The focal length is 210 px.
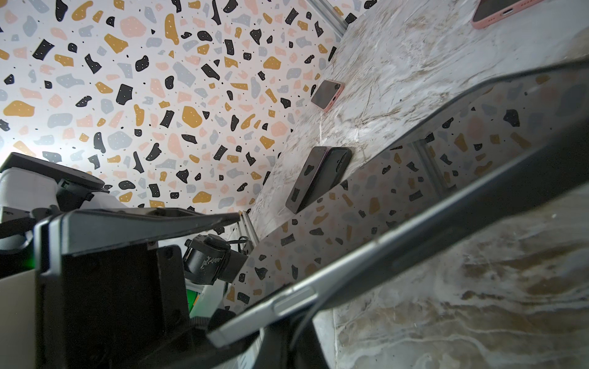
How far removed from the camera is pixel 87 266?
10.3 cm

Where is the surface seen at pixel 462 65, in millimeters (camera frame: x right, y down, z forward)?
(206, -137, 258)

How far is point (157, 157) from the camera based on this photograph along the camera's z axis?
2.177 ft

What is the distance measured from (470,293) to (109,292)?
0.781ft

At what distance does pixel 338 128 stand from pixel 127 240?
414 millimetres

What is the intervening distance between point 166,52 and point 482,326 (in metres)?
0.85

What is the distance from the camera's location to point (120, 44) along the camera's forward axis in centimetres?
58.5

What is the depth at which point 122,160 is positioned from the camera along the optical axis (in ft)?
2.08

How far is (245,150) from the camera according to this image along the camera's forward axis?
74.5cm

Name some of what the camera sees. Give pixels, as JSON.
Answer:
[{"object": "dark phone case", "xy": [478, 195]}]

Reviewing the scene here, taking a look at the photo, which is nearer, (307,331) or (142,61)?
(307,331)

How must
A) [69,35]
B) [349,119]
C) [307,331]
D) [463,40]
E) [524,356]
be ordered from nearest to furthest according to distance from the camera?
1. [307,331]
2. [524,356]
3. [463,40]
4. [349,119]
5. [69,35]

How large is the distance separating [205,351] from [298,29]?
34.04 inches

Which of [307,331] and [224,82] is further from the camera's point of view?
[224,82]

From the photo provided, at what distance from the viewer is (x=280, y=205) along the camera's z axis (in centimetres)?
52.1

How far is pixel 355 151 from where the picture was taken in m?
0.36

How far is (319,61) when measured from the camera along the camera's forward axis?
77.4 cm

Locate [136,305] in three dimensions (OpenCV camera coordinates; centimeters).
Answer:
(-9.4, 6.7, 12.2)
